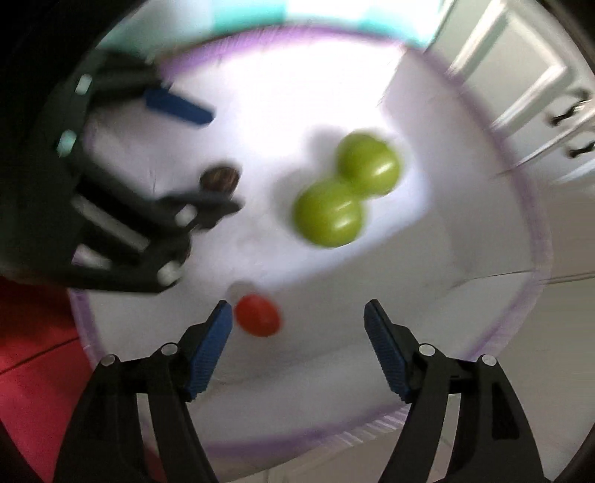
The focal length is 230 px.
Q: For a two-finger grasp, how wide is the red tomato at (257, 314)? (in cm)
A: 4.2 centimeters, roughly.
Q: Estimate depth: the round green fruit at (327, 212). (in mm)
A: Its depth is about 170 millimeters.
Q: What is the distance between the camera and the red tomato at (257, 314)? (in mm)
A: That's 188 millimeters.
